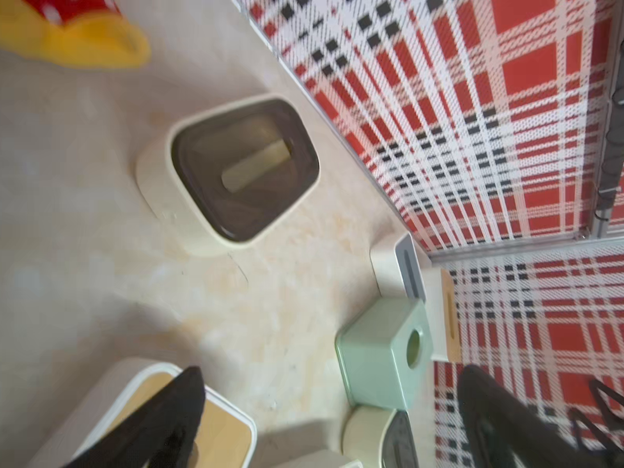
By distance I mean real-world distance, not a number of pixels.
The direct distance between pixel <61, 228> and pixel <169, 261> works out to three inches.
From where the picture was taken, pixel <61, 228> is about eight inches away.
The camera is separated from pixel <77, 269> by nine inches.
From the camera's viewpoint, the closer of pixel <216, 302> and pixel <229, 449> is pixel <229, 449>.
